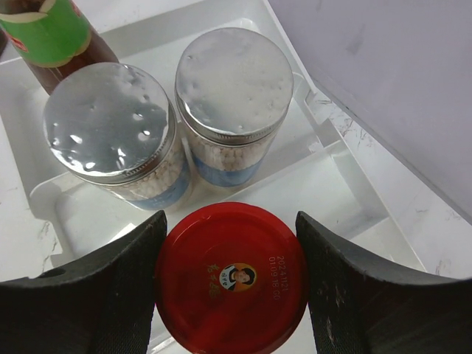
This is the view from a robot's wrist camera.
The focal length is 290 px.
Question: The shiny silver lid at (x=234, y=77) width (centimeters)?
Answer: 5.6 centimeters

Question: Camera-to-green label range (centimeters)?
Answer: 14.5 centimeters

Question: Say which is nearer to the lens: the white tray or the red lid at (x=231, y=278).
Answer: the red lid

